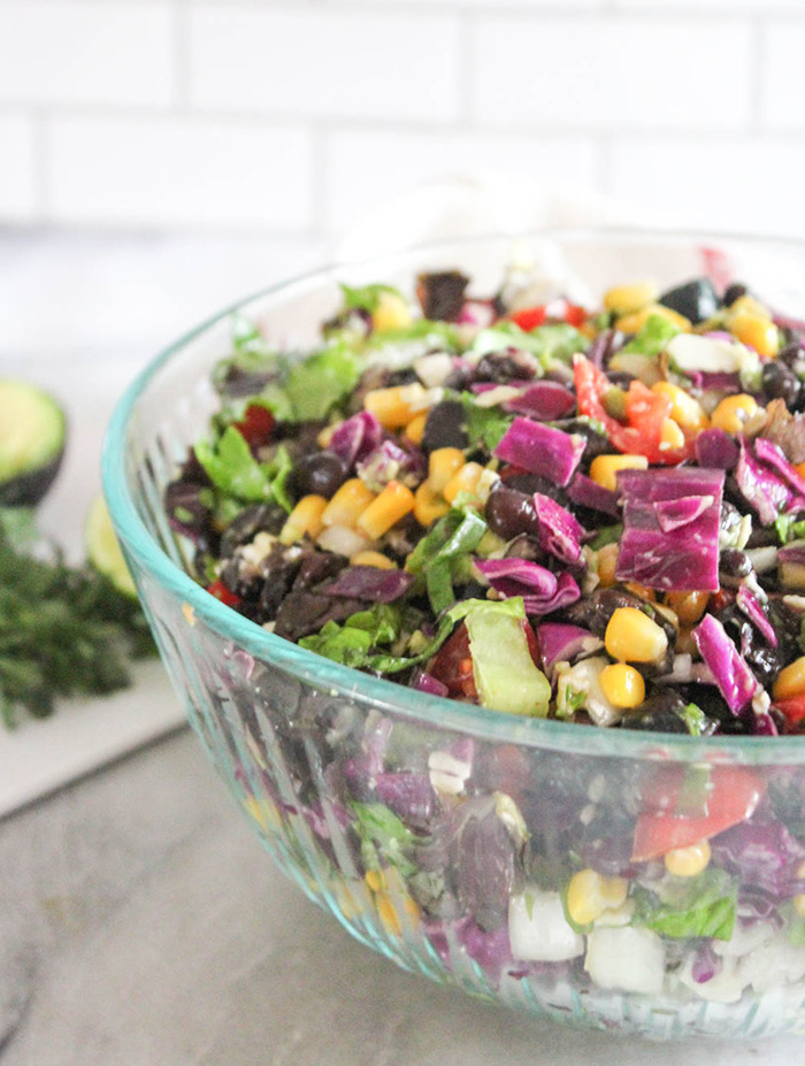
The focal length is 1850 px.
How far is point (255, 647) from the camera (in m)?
0.329
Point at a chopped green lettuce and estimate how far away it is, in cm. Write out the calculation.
Position in the image: (690, 905)
Edge pixels: (635, 912), (736, 900)
Size in pixels = √((736 - 635)² + (912 - 900)²) = 102 px
True size ≈ 1.8 cm
Depth = focal length · true size / size in pixels = 1850 · 1.8 / 102 = 32.6 cm
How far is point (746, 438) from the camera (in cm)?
37.3
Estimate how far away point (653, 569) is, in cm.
34.3
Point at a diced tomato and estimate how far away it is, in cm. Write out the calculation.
Position in the image: (697, 827)
Edge pixels: (635, 836), (760, 779)
Size in pixels = √((760 - 635)² + (836 - 779)²) = 137 px
True size ≈ 2.3 cm
Depth = focal length · true size / size in pixels = 1850 · 2.3 / 137 = 31.1 cm
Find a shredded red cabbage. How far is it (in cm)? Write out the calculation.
Position in the image: (676, 541)
Edge pixels: (671, 469), (671, 590)
Size in pixels = 590 - 469 = 121 px
True size ≈ 2.3 cm
Depth = focal length · true size / size in pixels = 1850 · 2.3 / 121 = 35.2 cm
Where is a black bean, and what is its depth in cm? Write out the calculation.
Position in the image: (692, 300)
Edge pixels: (660, 299), (718, 300)
Size in pixels = √((718 - 660)² + (300 - 299)²) = 58 px
True size ≈ 1.4 cm
Depth = focal length · true size / size in pixels = 1850 · 1.4 / 58 = 44.7 cm
